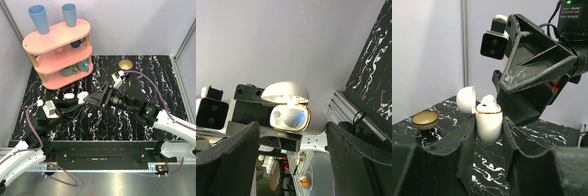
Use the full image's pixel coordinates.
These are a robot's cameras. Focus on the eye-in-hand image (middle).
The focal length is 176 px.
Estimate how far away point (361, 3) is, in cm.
61.8
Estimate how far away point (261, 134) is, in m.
0.196
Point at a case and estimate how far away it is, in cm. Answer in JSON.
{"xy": [316, 120], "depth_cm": 13.3}
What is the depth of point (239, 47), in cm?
61.8
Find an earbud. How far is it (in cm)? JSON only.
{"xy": [294, 117], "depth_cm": 13.3}
